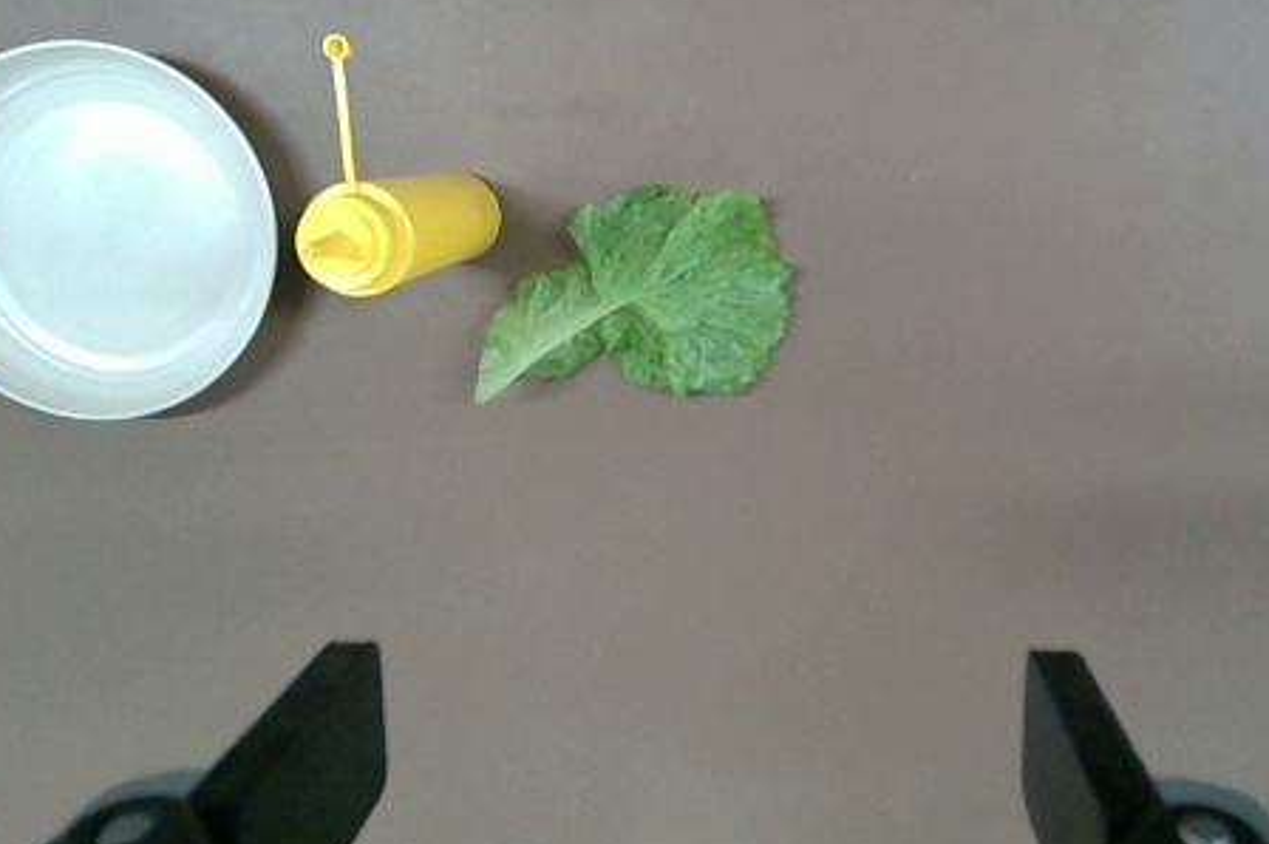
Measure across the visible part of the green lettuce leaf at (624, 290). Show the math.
Actual size ≈ 14.4 cm
Opposite edges: (511, 294), (785, 286)
Size in pixels = √((785 − 511)² + (294 − 286)²) = 274 px
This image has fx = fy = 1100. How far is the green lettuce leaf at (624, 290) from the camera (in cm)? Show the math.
Depth = focal length × actual size ÷ size in pixels = 1100 × 14.4 ÷ 274 = 57.8 cm
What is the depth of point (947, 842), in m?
0.62
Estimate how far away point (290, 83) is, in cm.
57.9
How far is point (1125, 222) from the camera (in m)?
0.58
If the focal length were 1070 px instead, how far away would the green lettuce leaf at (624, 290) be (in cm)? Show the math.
Depth = focal length × actual size ÷ size in pixels = 1070 × 14.4 ÷ 274 = 56.2 cm
